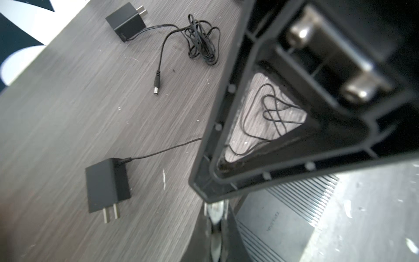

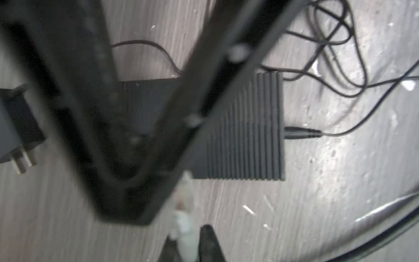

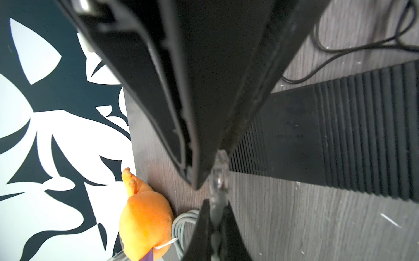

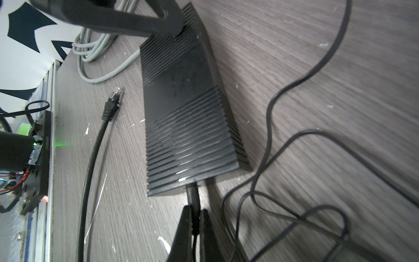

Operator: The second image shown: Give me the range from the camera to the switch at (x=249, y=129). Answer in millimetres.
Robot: 149 mm.
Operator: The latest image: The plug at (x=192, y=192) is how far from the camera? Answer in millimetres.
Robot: 91 mm.
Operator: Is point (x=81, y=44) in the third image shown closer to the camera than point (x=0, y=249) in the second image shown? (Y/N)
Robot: N.
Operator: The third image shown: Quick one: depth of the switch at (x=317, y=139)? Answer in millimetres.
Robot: 98 mm.
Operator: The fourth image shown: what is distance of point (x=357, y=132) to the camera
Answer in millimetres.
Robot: 75 mm.
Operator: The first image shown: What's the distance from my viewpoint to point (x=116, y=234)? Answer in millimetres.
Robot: 177 mm.
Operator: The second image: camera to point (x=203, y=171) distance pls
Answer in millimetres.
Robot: 154 mm.
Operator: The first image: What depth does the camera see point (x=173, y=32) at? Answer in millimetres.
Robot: 251 mm.
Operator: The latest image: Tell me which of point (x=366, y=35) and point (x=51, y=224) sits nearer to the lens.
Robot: Point (x=366, y=35).
